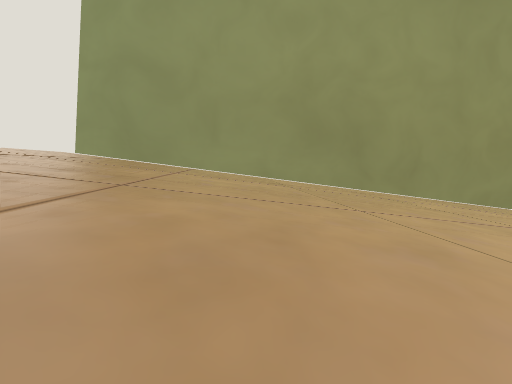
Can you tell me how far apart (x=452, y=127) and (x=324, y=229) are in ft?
7.359

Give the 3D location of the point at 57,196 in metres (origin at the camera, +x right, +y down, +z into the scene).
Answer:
(-0.211, 0.005, 0.228)

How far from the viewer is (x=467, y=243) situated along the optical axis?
0.271m

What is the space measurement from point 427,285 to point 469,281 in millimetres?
45

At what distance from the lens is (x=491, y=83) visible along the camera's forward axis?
177.3 cm

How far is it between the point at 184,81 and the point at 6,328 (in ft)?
5.207

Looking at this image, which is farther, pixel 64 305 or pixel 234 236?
pixel 234 236

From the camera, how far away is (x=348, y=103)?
5.244 feet

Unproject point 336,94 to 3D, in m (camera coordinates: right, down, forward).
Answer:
(0.591, -0.716, 1.575)

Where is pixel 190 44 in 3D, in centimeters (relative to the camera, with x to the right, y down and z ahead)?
(-42.1, -94.7, 137.8)

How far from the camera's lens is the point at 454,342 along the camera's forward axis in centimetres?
8.6

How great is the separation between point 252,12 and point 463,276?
177.5 cm

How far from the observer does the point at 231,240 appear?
0.167 m

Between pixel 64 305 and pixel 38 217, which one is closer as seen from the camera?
pixel 64 305

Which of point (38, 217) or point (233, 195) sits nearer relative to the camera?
point (38, 217)

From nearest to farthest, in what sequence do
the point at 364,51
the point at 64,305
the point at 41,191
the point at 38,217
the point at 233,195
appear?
the point at 64,305 → the point at 38,217 → the point at 41,191 → the point at 233,195 → the point at 364,51

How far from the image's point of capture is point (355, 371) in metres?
0.066

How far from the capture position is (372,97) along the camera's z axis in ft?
5.323

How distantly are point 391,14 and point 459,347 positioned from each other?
2.201m

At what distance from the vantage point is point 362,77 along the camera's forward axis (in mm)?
1589

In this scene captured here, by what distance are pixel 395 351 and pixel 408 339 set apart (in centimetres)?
1.2

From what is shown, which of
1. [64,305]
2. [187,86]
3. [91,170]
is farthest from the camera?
[187,86]

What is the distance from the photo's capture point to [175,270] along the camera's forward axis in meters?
0.111
